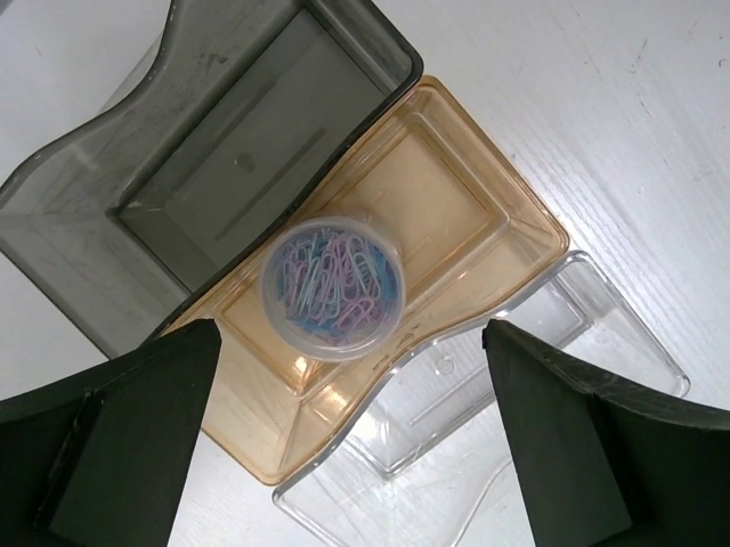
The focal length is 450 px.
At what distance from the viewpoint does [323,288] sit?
7.19 inches

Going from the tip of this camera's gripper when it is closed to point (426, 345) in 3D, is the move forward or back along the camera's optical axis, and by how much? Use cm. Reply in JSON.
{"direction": "forward", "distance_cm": 3.8}

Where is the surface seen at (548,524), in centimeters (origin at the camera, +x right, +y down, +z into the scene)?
(4.1, 5.6, 10.1)

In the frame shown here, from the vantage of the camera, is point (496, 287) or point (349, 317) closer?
point (349, 317)

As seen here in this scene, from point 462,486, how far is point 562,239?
17.3cm

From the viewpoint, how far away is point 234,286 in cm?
23.5

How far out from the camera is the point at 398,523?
270 mm

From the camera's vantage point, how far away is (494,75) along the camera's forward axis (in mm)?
204

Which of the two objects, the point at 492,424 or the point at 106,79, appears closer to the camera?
the point at 106,79

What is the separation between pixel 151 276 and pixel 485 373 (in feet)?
0.601

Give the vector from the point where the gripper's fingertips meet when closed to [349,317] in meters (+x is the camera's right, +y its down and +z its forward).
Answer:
(-0.002, -0.001, 0.036)

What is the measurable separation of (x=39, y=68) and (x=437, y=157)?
0.196 metres

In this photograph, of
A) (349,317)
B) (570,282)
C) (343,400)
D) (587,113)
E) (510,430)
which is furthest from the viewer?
(343,400)

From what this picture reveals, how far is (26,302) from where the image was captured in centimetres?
24.4

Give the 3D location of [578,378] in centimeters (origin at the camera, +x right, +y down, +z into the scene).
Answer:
(4.3, 2.0, 9.1)

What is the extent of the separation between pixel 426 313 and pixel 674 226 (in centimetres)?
13.0

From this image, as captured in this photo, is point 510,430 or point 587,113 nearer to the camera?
point 510,430

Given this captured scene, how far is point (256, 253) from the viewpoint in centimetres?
18.2

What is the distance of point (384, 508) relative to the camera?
0.268 m

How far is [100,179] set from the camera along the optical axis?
20.2 centimetres

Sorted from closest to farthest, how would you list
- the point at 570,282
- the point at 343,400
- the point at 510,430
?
1. the point at 510,430
2. the point at 570,282
3. the point at 343,400

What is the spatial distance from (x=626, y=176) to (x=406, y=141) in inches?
4.22

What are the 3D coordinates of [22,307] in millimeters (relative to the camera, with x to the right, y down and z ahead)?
(-192, 15, 244)

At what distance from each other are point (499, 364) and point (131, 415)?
0.100m

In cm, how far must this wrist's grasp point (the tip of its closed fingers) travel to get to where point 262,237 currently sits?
5.9

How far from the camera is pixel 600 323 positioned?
0.760ft

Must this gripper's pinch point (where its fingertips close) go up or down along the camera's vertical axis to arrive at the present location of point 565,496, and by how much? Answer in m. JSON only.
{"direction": "down", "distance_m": 0.029}
